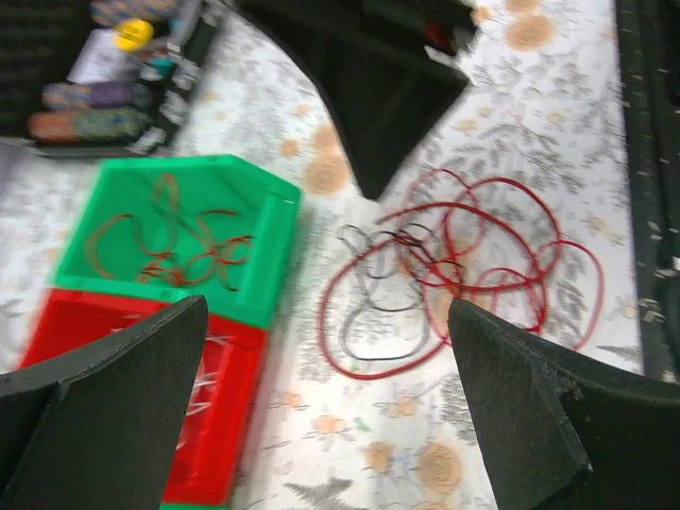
With respect to the picture, does the green tray seen at <214, 183> head down or up to reach the yellow disc?
a) up b) down
a) up
Looking at the green tray seen at <214, 183>, would the yellow disc have to come closer to the camera or go farther from it to end up there?
a) closer b) farther
a) closer
